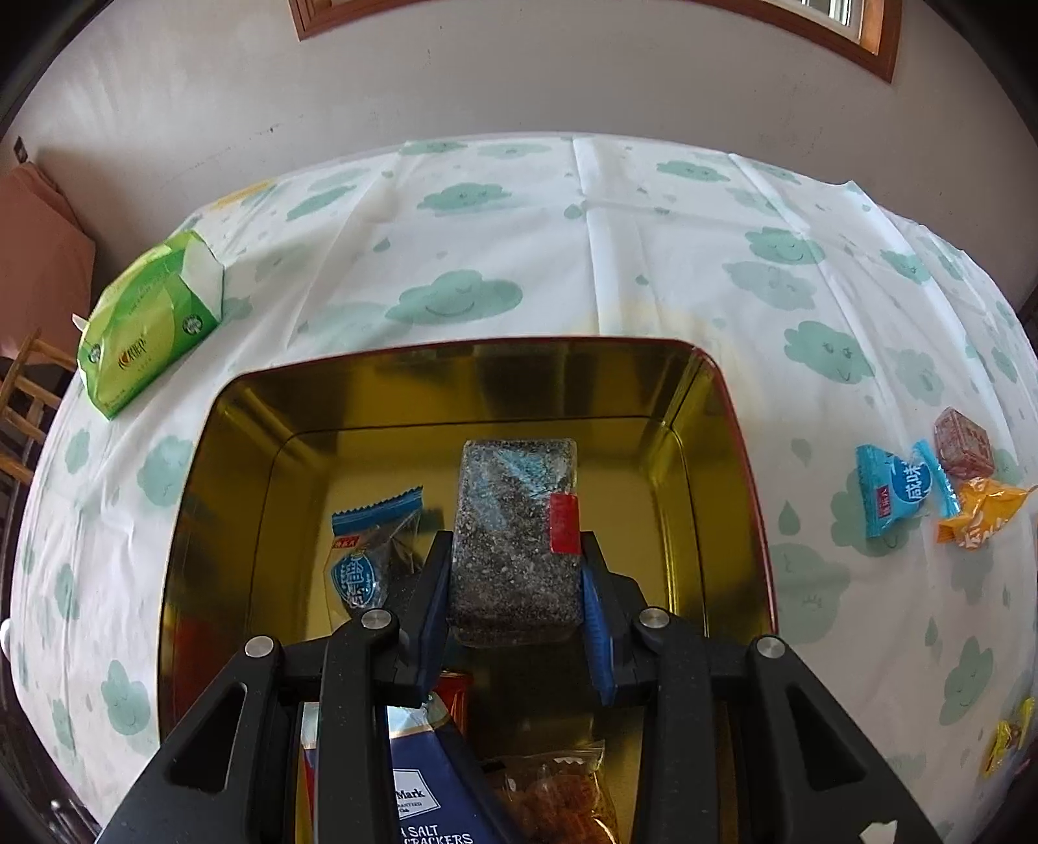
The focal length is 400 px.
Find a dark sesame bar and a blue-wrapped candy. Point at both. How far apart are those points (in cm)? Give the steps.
Dark sesame bar: at (516, 539), depth ≈ 10.6 cm
Blue-wrapped candy: at (374, 552), depth ≈ 11.7 cm
Offset in the image plane ≈ 4.5 cm
Depth offset = 11.7 − 10.6 = 1.1 cm
Straight-line distance = √(offset in the image plane² + depth offset²) = √(4.5² + 1.1²) = 4.6 cm
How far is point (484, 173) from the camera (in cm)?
27.4
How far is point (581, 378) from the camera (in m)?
0.13
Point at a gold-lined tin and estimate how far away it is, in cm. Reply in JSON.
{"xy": [468, 384], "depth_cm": 13.5}
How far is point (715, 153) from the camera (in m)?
0.29
